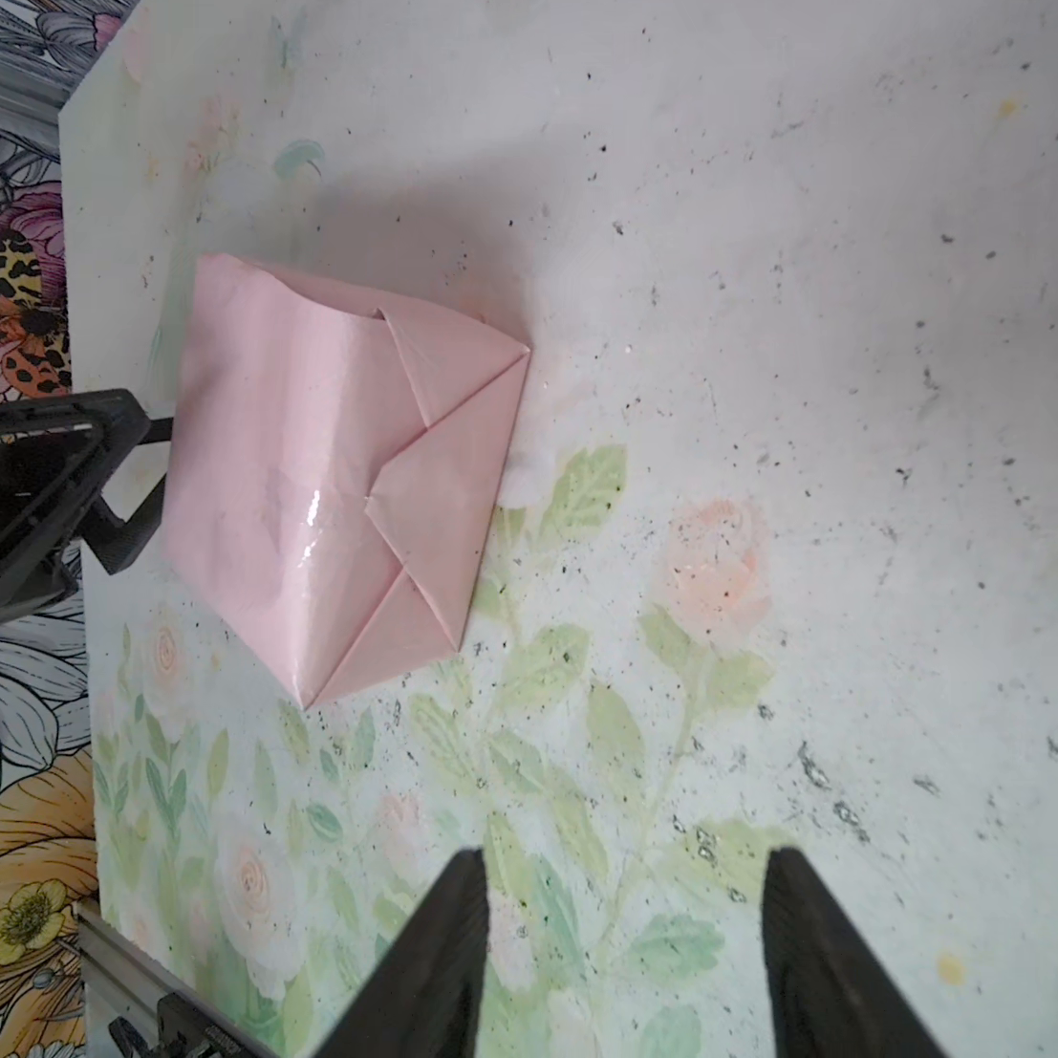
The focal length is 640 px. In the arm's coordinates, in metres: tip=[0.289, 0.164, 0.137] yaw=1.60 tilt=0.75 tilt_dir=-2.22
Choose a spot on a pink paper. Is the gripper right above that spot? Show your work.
Pink paper: pixel (346, 391)
Where the gripper would land: (861, 683)
Offset right in the image ~ -0.145 m
Offset up in the image ~ 0.087 m
Image right, in the arm's axes = (cos(yaw), sin(yaw)) = (cos(1.60), sin(1.60)) = (-0.029, 1.000)
Image up, in the arm's axes = (-sin(yaw), cos(yaw)) = (-1.000, -0.029)
Move = offset right * image right + offset up * image up = -0.145 * (-0.029, 1.000) + 0.087 * (-1.000, -0.029) = (-0.083, -0.148) m
Goal = tip + move = (0.289, 0.164) + (-0.083, -0.148) = (0.206, 0.016) m
Length of the move = sqrt((-0.083)**2 + (-0.148)**2) = 0.170 m
Lined up (within 0.02 m)? 0.170 >= 0.02, so no
